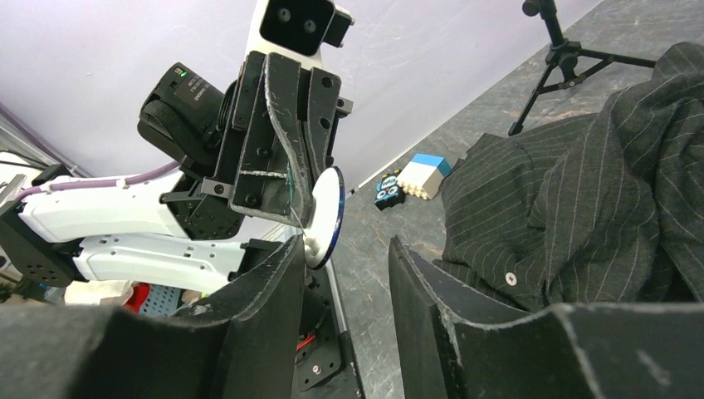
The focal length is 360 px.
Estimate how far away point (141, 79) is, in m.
0.595
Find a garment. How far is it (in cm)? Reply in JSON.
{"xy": [573, 197], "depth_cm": 24.2}
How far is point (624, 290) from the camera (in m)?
0.225
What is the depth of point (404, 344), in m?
0.102
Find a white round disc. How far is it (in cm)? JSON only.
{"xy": [321, 232], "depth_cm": 14.4}
